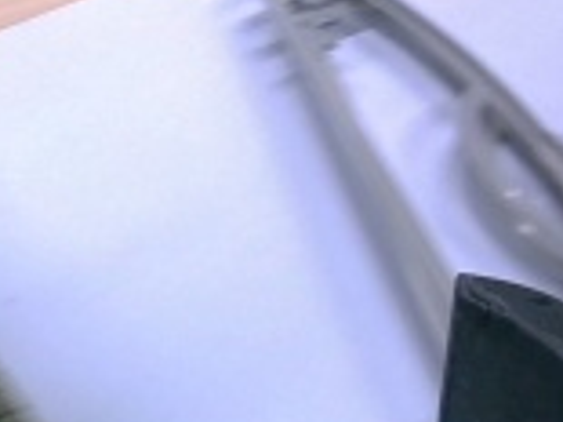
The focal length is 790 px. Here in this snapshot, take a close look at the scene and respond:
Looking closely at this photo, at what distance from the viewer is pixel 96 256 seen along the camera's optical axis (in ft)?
1.060

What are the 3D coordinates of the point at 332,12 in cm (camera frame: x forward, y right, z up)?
(45.6, 2.5, 10.9)

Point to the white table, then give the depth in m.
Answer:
(139,252), 0.329 m

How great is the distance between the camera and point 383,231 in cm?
36.2

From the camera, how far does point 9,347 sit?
286mm

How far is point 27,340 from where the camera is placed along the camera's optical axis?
0.951 ft

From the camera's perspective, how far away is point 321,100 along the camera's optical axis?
0.412 meters

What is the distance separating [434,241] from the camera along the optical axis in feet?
1.191

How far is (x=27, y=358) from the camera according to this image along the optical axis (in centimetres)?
28.4

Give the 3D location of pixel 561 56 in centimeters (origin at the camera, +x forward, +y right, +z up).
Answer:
(47.1, 14.9, 8.3)

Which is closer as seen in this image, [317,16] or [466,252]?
[466,252]

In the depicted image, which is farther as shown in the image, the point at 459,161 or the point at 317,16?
the point at 317,16

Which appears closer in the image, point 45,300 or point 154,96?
point 45,300

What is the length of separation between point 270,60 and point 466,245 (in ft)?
0.479

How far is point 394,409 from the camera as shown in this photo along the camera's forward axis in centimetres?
30.2

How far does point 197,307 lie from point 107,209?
0.064m

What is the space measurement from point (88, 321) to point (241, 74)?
173 mm

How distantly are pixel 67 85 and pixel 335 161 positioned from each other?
13.9 centimetres
